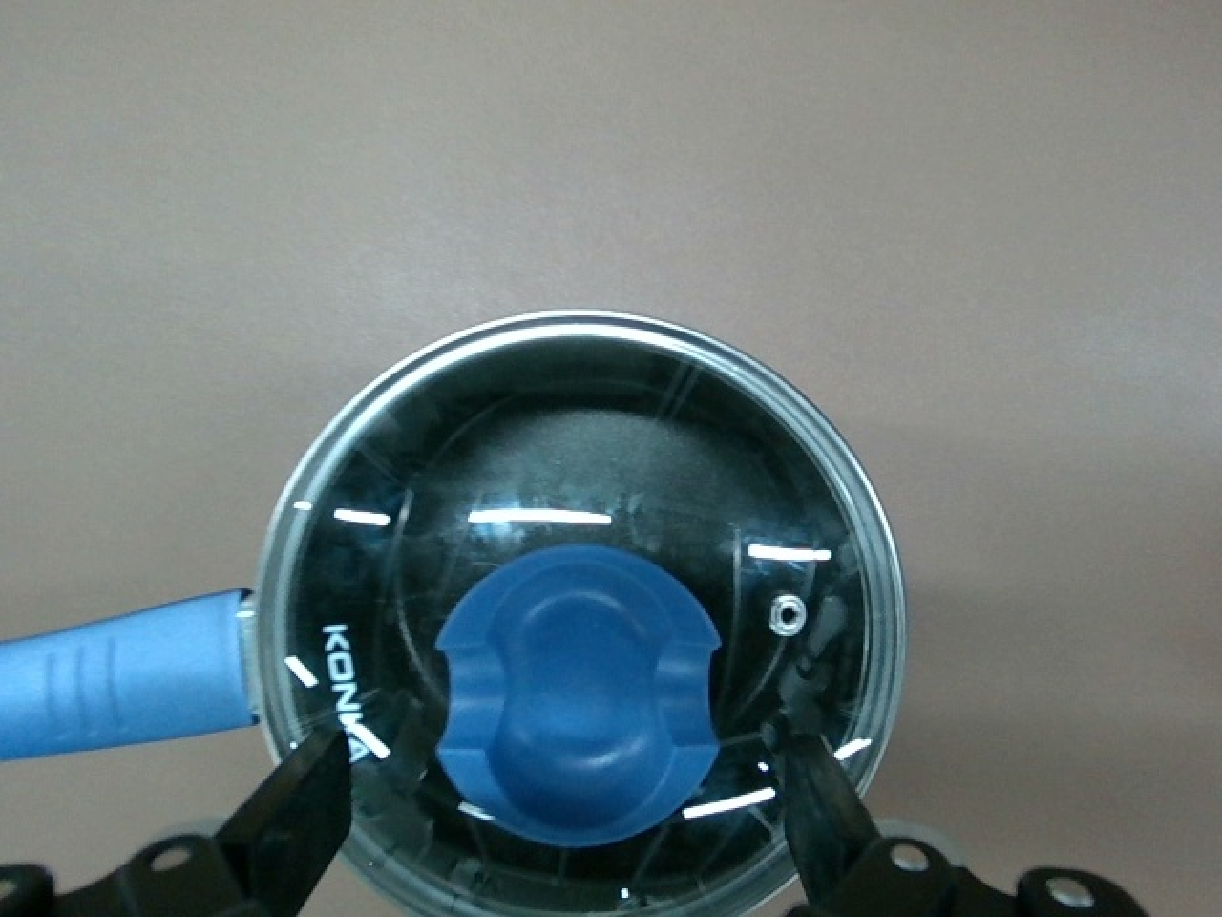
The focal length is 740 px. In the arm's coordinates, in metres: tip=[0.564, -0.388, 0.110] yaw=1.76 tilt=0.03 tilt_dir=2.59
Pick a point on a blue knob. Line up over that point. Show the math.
Blue knob: pixel (579, 740)
Spot straight below the gripper: (570, 746)
Error right in the picture: about 0.003 m
Error up in the picture: about 0.006 m
Picture right, in the arm's axes = (cos(yaw), sin(yaw)) = (cos(1.76), sin(1.76)) = (-0.188, 0.982)
Picture up, in the arm's axes = (-sin(yaw), cos(yaw)) = (-0.982, -0.188)
Move = error right * picture right + error up * picture up = 0.003 * (-0.188, 0.982) + 0.006 * (-0.982, -0.188) = (-0.006, 0.002) m
New position = tip + move = (0.564, -0.388) + (-0.006, 0.002) = (0.558, -0.386) m
Length of the move = sqrt((-0.006)^2 + 0.002^2) = 0.006 m
Lined up before moving (within 0.02 m)? 0.006 < 0.02, so yes
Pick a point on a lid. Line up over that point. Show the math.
Lid: pixel (596, 434)
Spot straight below the gripper: (570, 746)
Error right in the picture: about 0.007 m
Error up in the picture: about 0.068 m
Picture right, in the arm's axes = (cos(yaw), sin(yaw)) = (cos(1.76), sin(1.76)) = (-0.188, 0.982)
Picture up, in the arm's axes = (-sin(yaw), cos(yaw)) = (-0.982, -0.188)
Move = error right * picture right + error up * picture up = 0.007 * (-0.188, 0.982) + 0.068 * (-0.982, -0.188) = (-0.068, -0.006) m
New position = tip + move = (0.564, -0.388) + (-0.068, -0.006) = (0.496, -0.394) m
Length of the move = sqrt((-0.068)^2 + (-0.006)^2) = 0.068 m
Lined up before moving (within 0.02 m)? 0.068 >= 0.02, so no
